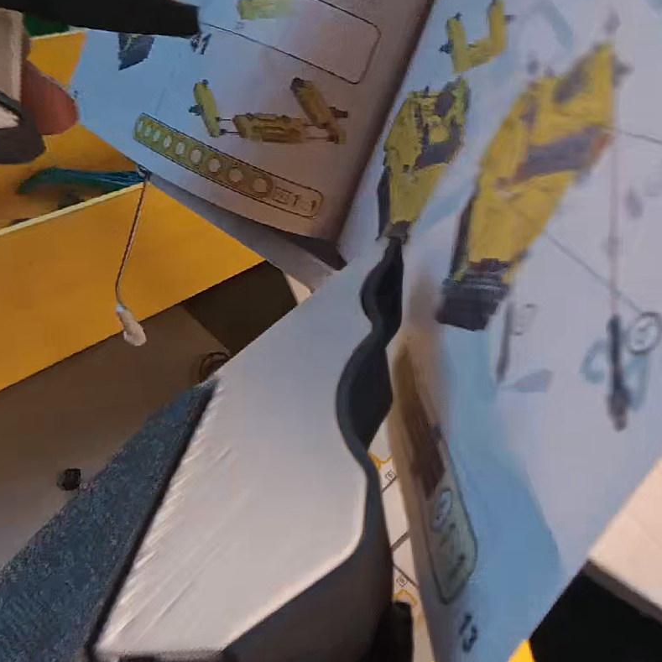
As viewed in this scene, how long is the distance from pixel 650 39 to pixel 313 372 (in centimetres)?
6.1

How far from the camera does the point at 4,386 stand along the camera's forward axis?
0.412 metres

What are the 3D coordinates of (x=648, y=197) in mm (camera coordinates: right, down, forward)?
(33, -14, 65)

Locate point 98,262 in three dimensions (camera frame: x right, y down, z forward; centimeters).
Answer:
(-11.8, -3.9, 40.3)

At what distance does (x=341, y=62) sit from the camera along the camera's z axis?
0.696 ft

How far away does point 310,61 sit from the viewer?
0.702 feet

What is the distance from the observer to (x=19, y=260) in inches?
14.47

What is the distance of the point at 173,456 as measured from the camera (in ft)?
0.291

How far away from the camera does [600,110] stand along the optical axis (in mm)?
76

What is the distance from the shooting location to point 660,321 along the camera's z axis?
0.060 m

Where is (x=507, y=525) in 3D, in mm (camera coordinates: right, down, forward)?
(21, 22, 75)

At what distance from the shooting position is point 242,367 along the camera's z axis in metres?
0.102

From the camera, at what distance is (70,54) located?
1.796 feet
